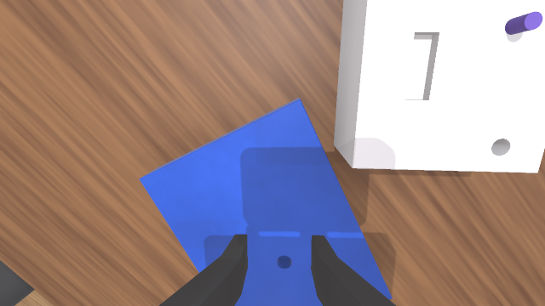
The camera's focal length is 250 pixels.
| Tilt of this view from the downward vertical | 15 deg |
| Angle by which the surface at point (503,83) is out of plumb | 90 deg |
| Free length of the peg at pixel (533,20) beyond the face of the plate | 8 mm |
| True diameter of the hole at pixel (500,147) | 8 mm |
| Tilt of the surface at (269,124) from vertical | 90 deg |
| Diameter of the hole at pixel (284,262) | 10 mm |
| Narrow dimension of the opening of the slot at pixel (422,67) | 10 mm |
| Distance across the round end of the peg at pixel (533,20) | 6 mm |
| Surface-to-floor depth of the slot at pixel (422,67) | 5 mm |
